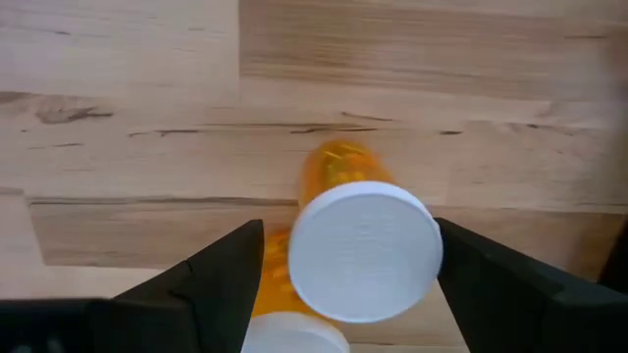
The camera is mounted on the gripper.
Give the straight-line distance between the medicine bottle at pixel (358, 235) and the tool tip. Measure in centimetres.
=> 2
